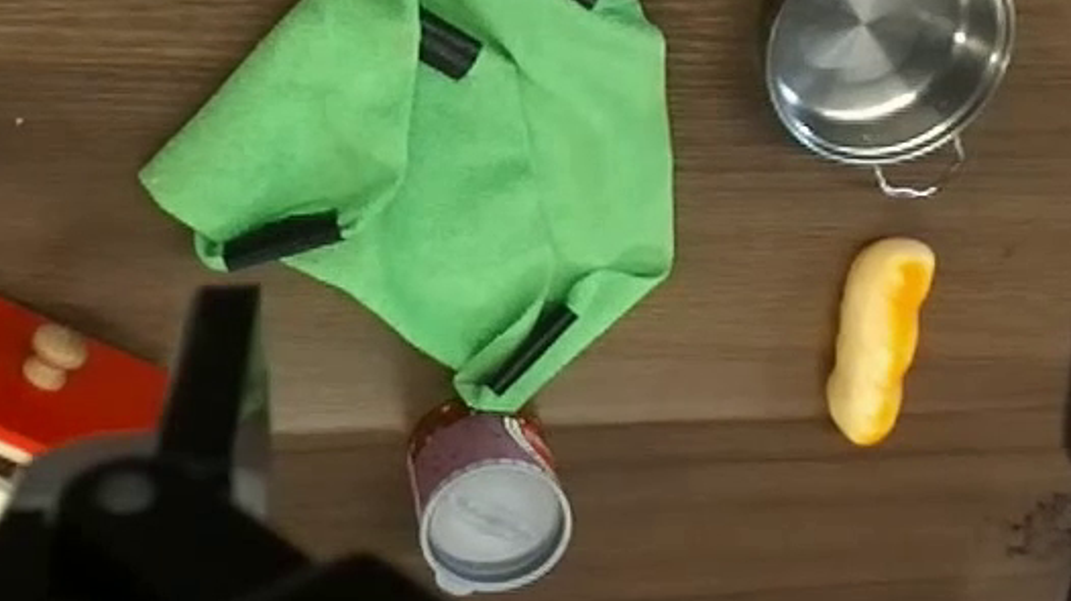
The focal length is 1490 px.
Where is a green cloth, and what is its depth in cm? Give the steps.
Position in the image: (491, 174)
Endpoints: (290, 10), (620, 316)
Apparent span = √((620 − 290)² + (316 − 10)²) = 450 px
Actual span ≈ 19.5 cm
Depth = focal length × actual span / apparent span = 1490 × 19.5 / 450 = 64.6 cm
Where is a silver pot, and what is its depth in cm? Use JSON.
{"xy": [888, 21], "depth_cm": 61.4}
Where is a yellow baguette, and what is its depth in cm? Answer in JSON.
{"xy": [888, 269], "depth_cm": 65.5}
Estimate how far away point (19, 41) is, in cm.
59.3
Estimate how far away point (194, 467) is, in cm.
12.3
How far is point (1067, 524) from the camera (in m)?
0.734
